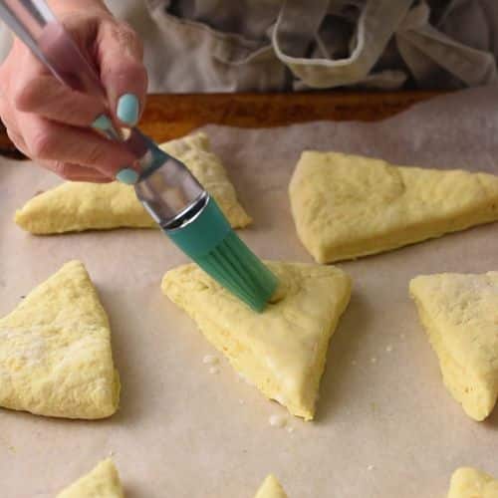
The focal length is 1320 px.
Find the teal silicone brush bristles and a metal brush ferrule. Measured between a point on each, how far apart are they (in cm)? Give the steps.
Teal silicone brush bristles: pixel (225, 256), depth ≈ 57.1 cm
Metal brush ferrule: pixel (169, 190), depth ≈ 54.2 cm
Offset in the image plane ≈ 3.5 cm
Depth offset = 57.1 - 54.2 = 2.9 cm
Total distance = √(offset in the image plane² + depth offset²) = √(3.5² + 2.9²) = 4.5 cm
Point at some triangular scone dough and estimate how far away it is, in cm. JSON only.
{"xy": [123, 197], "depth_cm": 66.5}
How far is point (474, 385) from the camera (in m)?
0.562
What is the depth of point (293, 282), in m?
0.612
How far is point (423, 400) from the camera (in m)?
0.574
